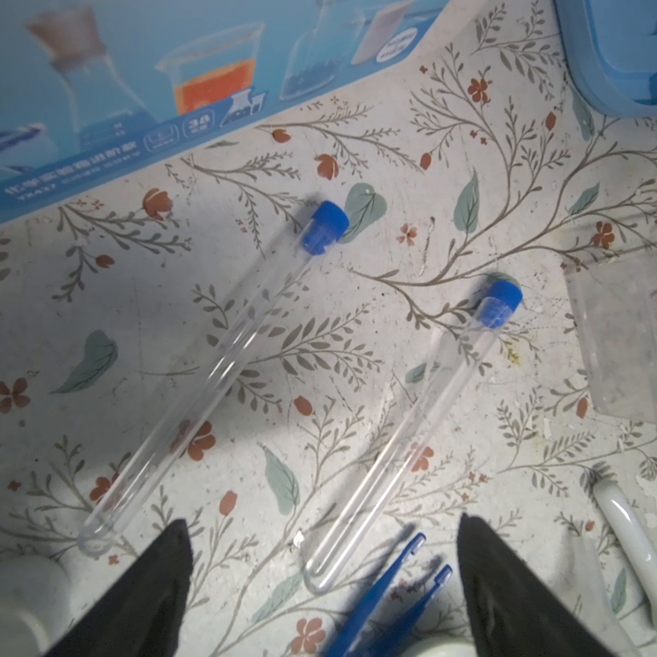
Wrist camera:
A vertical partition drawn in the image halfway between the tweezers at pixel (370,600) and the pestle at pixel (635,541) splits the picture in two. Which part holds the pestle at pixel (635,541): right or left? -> right
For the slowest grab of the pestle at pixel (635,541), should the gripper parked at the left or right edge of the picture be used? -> left
